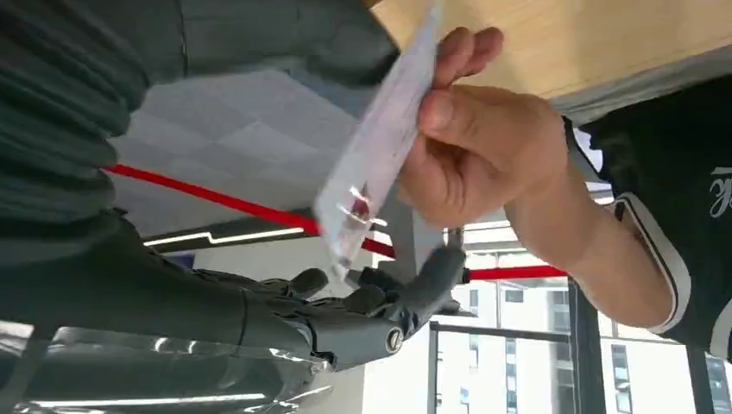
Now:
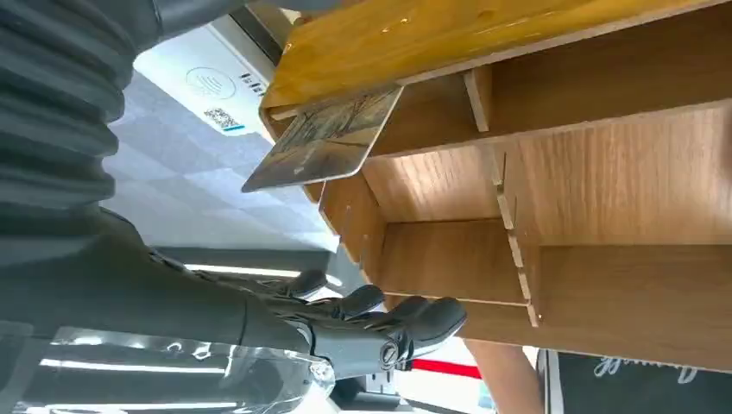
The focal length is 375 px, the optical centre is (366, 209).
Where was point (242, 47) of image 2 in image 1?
out of view
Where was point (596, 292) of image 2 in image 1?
out of view
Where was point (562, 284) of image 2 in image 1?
out of view
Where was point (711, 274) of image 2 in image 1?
out of view
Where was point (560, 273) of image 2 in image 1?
out of view
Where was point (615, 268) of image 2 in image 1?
out of view
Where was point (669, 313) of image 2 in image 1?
out of view
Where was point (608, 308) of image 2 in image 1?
out of view
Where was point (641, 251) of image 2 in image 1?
out of view
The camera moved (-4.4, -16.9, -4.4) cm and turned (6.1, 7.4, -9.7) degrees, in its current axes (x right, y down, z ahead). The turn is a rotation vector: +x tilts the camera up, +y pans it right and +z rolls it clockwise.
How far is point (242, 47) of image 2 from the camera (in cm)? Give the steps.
Same point in image 1: out of view, so can't triangulate
Estimated depth ~ 20.1 cm
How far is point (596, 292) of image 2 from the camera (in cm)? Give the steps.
Same point in image 1: out of view, so can't triangulate
Estimated depth ~ 20.6 cm
